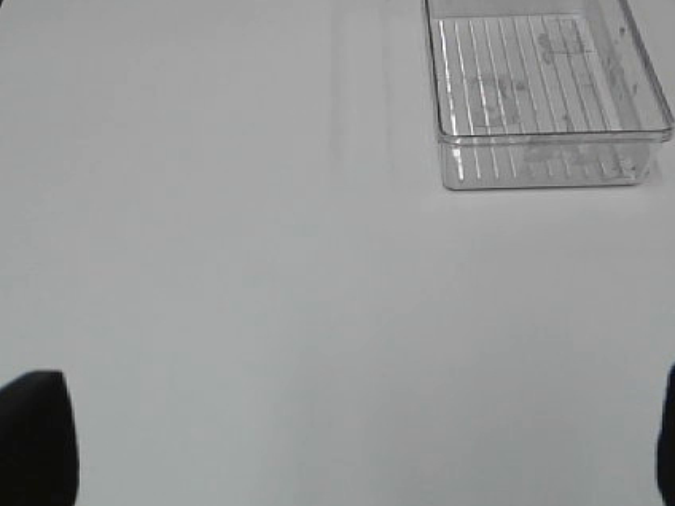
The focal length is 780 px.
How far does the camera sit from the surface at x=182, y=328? 41.9 centimeters
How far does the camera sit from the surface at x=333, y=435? 37.9 centimeters
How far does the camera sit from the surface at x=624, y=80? 49.9 centimeters
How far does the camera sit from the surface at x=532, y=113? 51.1 centimeters
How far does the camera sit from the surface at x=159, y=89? 53.7 centimeters
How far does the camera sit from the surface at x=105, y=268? 44.6 centimeters
